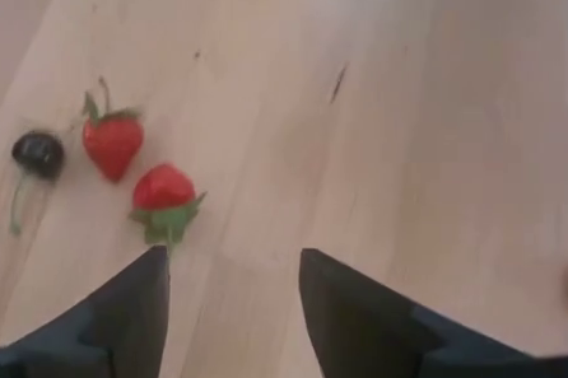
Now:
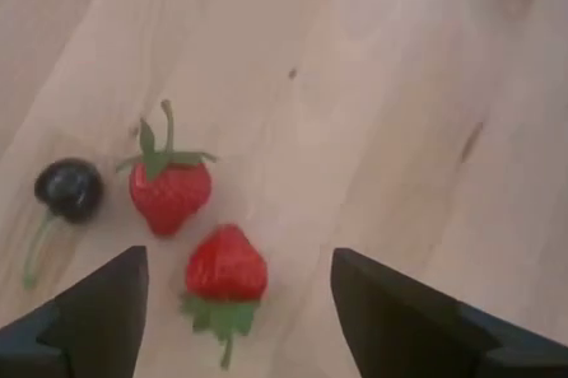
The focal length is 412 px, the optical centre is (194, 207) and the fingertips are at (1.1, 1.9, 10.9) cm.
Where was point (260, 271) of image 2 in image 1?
[188, 185]
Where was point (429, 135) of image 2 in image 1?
[307, 80]
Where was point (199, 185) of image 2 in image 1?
[132, 129]
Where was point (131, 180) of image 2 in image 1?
[83, 135]
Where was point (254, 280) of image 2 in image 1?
[182, 190]
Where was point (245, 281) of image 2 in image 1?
[175, 191]
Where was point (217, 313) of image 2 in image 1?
[156, 216]
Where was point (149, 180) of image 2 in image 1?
[96, 131]
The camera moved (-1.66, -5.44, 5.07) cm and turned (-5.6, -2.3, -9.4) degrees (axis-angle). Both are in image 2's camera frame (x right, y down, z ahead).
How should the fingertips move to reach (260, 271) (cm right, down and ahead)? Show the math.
Match in image 1: (188, 185)
Lens distortion: small
With the camera's turn undone = (188, 185) rotated by (5.6, 2.3, 9.4) degrees = (212, 145)
Parallax in y = 145 - 271 = -126 px
Pixels from centre = 145 - 207 = -62 px
Depth = (focal length * move down - pixels from centre * move ahead) / parallax = (412 * (-5.44) - (-62) * 5.07) / (-126) = (-2241.28 - (-314.34)) / (-126) = -1926.94 / (-126) = 15.3 cm
Right of the camera = (x - centre x) * depth / focal length = (260 - 194) * 15.3 / 412 = 2.5 cm
Down from the camera = (y - centre y) * depth / focal length = (271 - 207) * 15.3 / 412 = 2.4 cm
Offset = (right, down, depth) - fingertips = (2.5, 2.4, 15.3) - (1.1, 1.9, 10.9) = (1.4, 0.5, 4.4) cm
Between the fingers? no
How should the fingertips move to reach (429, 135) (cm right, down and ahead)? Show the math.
Match in image 1: (307, 80)
Lens distortion: small
With the camera's turn undone = (307, 80) rotated by (5.6, 2.3, 9.4) degrees = (353, 55)
Parallax in y = 55 - 135 = -80 px
Pixels from centre = 55 - 207 = -152 px
Depth = (focal length * move down - pixels from centre * move ahead) / parallax = (412 * (-5.44) - (-152) * 5.07) / (-80) = (-2241.28 - (-770.64)) / (-80) = -1470.64 / (-80) = 18.4 cm
Right of the camera = (x - centre x) * depth / focal length = (429 - 194) * 18.4 / 412 = 10.5 cm
Down from the camera = (y - centre y) * depth / focal length = (135 - 207) * 18.4 / 412 = -3.2 cm
Offset = (right, down, depth) - fingertips = (10.5, -3.2, 18.4) - (1.1, 1.9, 10.9) = (9.4, -5.1, 7.5) cm
Between the fingers? no
